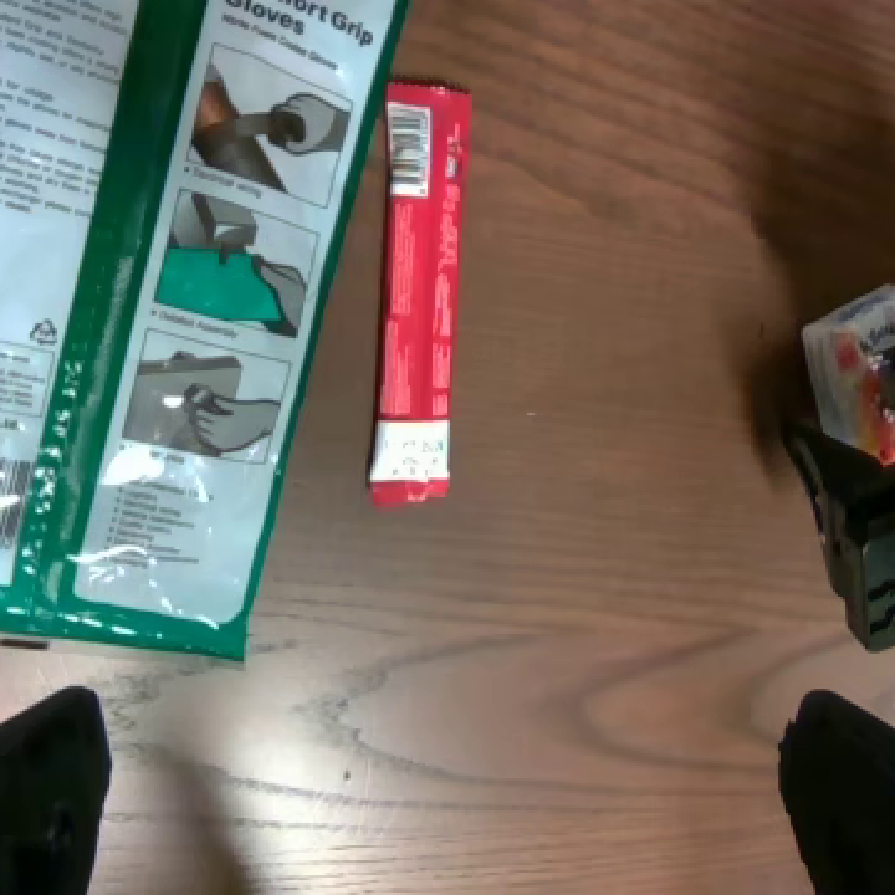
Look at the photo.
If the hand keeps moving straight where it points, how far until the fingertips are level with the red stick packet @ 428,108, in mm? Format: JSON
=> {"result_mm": 247}
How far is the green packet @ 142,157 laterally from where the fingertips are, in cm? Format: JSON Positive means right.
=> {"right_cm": -9.6}
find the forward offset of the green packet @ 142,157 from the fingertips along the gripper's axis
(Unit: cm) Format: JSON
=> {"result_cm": 20.4}
